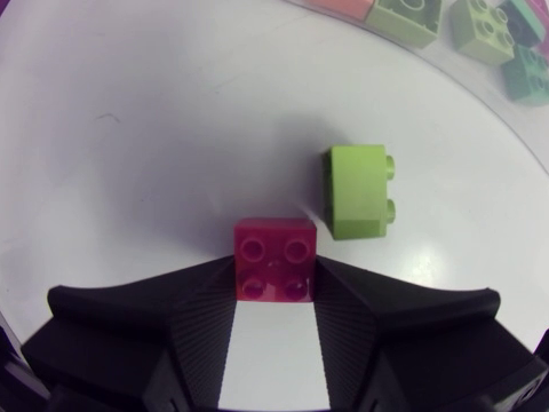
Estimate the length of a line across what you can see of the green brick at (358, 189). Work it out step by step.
True size ≈ 3.1 cm
Edge pixels: (358, 145), (358, 237)
Size in the image = 237 − 145 = 92 px
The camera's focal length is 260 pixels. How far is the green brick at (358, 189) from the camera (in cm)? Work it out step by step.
Depth = focal length × true size ÷ size in the image = 260 × 3.1 ÷ 92 = 8.8 cm
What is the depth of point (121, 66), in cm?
11.5
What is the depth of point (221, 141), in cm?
11.5
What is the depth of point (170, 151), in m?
0.12
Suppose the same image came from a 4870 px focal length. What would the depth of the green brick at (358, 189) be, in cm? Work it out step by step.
Depth = focal length × true size ÷ size in the image = 4870 × 3.1 ÷ 92 = 164.1 cm
